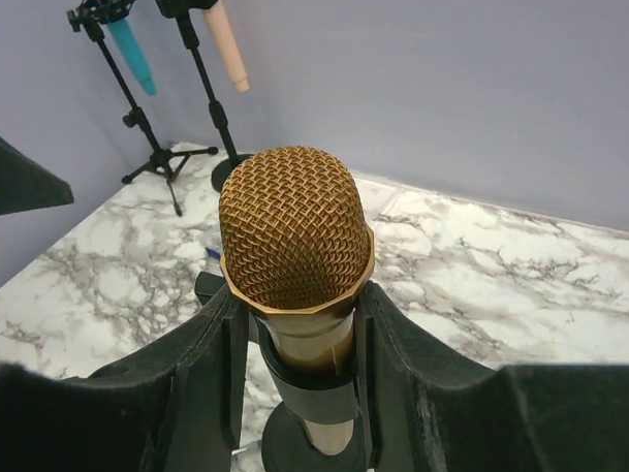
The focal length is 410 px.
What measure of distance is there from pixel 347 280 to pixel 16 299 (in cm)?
72.0

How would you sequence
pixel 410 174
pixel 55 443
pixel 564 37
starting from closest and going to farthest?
1. pixel 55 443
2. pixel 564 37
3. pixel 410 174

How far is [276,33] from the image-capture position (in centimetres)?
61.0

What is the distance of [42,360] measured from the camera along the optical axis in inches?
21.61

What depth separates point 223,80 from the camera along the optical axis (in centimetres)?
73.4

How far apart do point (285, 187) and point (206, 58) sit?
27.68 inches

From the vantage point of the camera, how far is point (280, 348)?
0.146 metres

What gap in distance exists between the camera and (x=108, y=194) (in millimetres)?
840

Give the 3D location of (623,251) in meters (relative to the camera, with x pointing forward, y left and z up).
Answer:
(0.509, -0.398, -0.020)

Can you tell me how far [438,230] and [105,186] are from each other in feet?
2.167

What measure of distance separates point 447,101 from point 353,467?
0.456 meters

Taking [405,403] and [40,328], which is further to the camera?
[40,328]

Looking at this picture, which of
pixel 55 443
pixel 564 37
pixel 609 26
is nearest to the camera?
pixel 55 443

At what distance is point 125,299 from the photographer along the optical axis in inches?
23.72

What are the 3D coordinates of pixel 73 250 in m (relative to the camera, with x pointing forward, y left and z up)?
(0.705, 0.417, -0.025)

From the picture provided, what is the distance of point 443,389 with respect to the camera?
0.136 feet

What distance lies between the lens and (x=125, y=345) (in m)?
0.543

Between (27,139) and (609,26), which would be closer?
(609,26)

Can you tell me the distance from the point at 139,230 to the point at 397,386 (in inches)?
28.33

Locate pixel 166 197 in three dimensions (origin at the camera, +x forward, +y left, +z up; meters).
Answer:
(0.765, 0.277, 0.072)

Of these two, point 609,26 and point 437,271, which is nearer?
point 609,26

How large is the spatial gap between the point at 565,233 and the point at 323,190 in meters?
0.552

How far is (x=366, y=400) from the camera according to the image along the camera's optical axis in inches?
4.35
